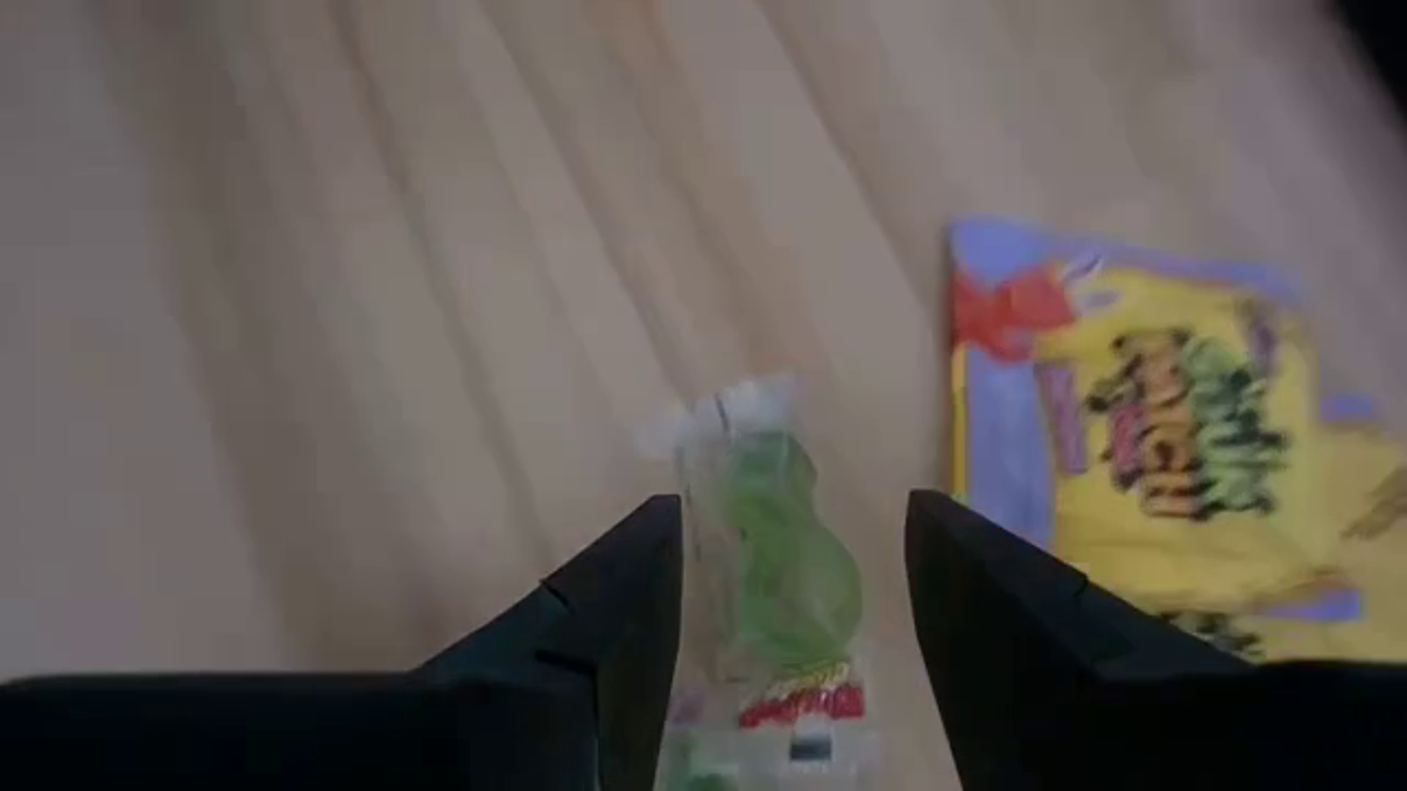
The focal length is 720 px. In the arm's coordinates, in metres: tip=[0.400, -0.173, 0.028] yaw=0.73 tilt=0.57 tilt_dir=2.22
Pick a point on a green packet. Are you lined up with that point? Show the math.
Green packet: pixel (770, 539)
Going straight down, the gripper lands at: (755, 527)
Error right in the picture ≈ 0.003 m
Error up in the picture ≈ -0.003 m
Picture right, in the arm's axes = (cos(yaw), sin(yaw)) = (cos(0.73), sin(0.73)) = (0.745, 0.667)
Picture up, in the arm's axes = (-sin(yaw), cos(yaw)) = (-0.667, 0.745)
Move = error right × picture right + error up × picture up = 0.003 × (0.745, 0.667) + (-0.003) × (-0.667, 0.745) = (0.004, 0.000) m
Target = tip + move = (0.400, -0.173) + (0.004, 0.000) = (0.404, -0.173) m
Distance to move = √(0.004² + 0.000²) = 0.004 m
Lined up (within 0.02 m)? 0.004 < 0.02, so yes
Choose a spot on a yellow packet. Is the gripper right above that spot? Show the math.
Yellow packet: pixel (1166, 471)
Going straight down, the gripper lands at: (755, 527)
Error right in the picture ≈ 0.080 m
Error up in the picture ≈ 0.010 m
Picture right, in the arm's axes = (cos(yaw), sin(yaw)) = (cos(0.73), sin(0.73)) = (0.745, 0.667)
Picture up, in the arm's axes = (-sin(yaw), cos(yaw)) = (-0.667, 0.745)
Move = error right × picture right + error up × picture up = 0.080 × (0.745, 0.667) + 0.010 × (-0.667, 0.745) = (0.053, 0.061) m
Target = tip + move = (0.400, -0.173) + (0.053, 0.061) = (0.453, -0.112) m
Distance to move = √(0.053² + 0.061²) = 0.081 m
Lined up (within 0.02 m)? 0.081 ≥ 0.02, so no
